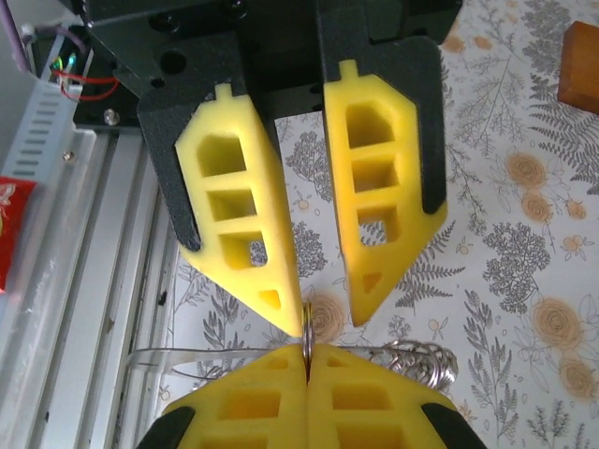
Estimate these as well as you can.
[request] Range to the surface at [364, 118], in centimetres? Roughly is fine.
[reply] 9
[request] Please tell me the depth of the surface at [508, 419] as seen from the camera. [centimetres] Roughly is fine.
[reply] 26
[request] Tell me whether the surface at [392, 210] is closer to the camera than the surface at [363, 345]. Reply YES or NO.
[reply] YES
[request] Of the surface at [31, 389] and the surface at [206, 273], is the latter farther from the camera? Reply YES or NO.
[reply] NO
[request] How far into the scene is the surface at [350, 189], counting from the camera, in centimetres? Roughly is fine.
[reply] 9
